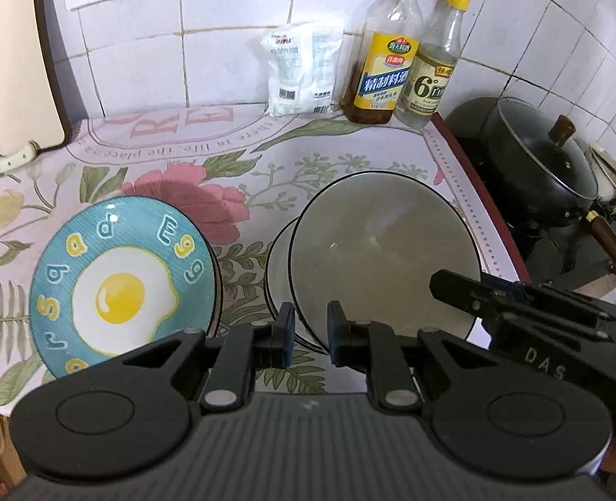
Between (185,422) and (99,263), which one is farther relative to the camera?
(99,263)

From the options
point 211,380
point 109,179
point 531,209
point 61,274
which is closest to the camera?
point 211,380

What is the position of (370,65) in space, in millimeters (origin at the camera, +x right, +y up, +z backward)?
(88, 258, -372)

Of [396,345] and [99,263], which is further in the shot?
[99,263]

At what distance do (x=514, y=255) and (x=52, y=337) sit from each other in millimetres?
574

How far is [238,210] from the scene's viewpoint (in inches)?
13.68

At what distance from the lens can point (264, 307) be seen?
0.296m

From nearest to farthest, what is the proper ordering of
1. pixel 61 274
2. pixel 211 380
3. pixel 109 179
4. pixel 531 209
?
1. pixel 211 380
2. pixel 61 274
3. pixel 109 179
4. pixel 531 209

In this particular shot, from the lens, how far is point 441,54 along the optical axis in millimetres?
365

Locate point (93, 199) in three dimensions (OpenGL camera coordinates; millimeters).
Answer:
(-274, 62, -322)

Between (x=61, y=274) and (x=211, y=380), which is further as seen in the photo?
(x=61, y=274)

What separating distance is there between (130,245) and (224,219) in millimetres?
110

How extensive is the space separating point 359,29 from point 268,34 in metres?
0.139

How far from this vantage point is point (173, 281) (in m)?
0.270

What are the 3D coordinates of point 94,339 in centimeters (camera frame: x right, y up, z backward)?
(-19.8, -8.4, -22.9)

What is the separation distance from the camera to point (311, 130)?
1.425 ft

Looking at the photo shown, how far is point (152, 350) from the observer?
0.080 metres

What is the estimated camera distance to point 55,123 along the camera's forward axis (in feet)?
1.046

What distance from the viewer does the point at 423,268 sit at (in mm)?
195

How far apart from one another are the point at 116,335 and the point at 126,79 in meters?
0.373

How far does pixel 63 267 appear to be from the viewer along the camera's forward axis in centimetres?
24.5

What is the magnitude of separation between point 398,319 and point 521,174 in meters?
0.368

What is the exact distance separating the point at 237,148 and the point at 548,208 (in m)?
0.486
